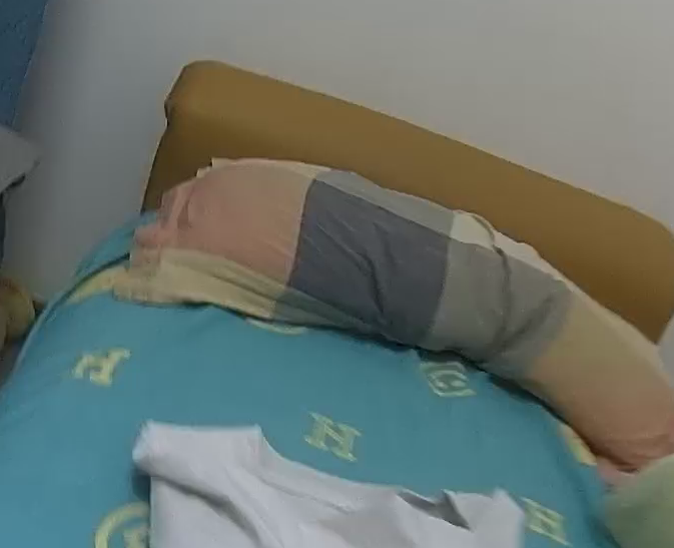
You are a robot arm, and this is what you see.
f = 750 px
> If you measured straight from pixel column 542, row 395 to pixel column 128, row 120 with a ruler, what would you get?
Around 752 mm, point to point.
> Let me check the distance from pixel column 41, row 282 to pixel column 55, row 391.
It comes to 778 mm.
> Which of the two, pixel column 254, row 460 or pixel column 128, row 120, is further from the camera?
Pixel column 128, row 120 is more distant.
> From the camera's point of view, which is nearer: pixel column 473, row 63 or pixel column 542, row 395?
Looks like pixel column 542, row 395.
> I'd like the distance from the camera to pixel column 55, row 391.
I'd estimate 525 mm.
